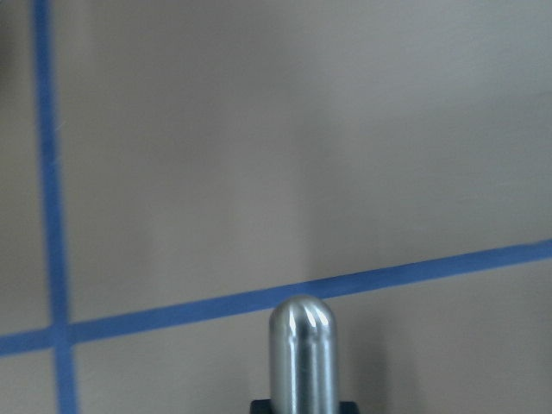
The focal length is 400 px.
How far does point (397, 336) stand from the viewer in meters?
0.20

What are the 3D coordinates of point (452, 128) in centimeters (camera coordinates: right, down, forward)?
(9.3, -4.3, 21.2)

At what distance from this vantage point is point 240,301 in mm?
199

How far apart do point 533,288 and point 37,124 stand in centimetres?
26.8

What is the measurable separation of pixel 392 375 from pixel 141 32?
21.8 cm

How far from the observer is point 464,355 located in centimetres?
20.0

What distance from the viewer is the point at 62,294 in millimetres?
197

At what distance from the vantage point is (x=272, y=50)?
0.698 ft

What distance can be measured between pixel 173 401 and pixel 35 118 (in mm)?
158

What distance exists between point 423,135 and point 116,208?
163 millimetres

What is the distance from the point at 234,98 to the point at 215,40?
0.108ft

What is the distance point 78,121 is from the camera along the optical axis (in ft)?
0.68

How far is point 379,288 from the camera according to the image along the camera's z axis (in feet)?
0.66

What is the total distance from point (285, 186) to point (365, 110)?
2.30 inches

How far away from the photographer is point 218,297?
19.9 centimetres

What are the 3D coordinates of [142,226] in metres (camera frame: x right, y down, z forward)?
(-0.067, 0.009, 0.202)

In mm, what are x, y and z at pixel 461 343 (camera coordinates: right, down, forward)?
(93, 67, 201)

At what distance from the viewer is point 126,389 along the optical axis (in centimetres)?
19.2
